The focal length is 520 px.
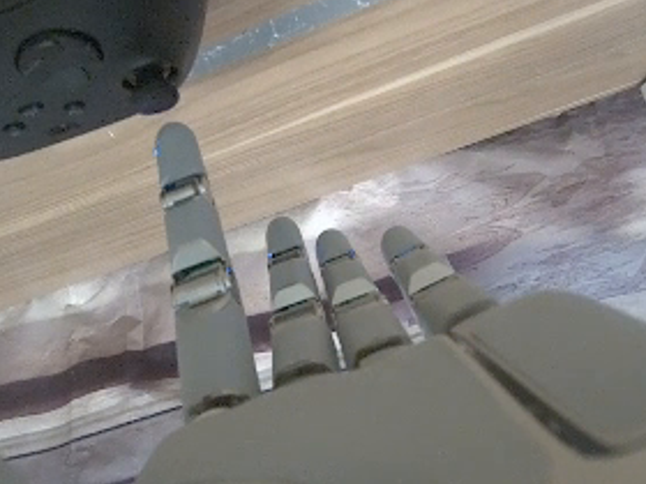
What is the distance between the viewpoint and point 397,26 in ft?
0.914

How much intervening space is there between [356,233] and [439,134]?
0.404ft

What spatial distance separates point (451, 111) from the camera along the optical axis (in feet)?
1.353

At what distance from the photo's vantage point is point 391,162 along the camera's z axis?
0.483 meters

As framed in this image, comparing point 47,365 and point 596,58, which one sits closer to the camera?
point 596,58

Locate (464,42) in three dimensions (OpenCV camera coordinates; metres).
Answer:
(0.080, -0.106, 0.317)

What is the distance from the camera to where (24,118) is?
0.158 meters

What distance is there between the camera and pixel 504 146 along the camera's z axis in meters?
0.510

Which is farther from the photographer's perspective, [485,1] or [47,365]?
[47,365]

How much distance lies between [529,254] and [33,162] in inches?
16.12

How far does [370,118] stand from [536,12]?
0.371 feet

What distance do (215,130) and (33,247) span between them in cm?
19.5

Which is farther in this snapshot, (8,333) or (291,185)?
(8,333)

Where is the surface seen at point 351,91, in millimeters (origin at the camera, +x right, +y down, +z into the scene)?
(16, -85, 328)

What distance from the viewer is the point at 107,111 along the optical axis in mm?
170

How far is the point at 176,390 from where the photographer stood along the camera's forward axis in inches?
18.71

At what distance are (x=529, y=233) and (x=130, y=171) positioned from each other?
0.349 m

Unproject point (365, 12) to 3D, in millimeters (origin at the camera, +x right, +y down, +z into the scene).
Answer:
(19, -101, 257)

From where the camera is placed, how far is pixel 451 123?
0.437 meters

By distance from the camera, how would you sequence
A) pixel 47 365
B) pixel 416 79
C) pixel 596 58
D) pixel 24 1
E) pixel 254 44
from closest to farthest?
pixel 24 1 → pixel 254 44 → pixel 416 79 → pixel 596 58 → pixel 47 365

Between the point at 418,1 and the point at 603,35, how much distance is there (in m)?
0.176

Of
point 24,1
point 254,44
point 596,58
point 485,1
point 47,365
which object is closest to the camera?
point 24,1

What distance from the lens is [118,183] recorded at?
33.5cm
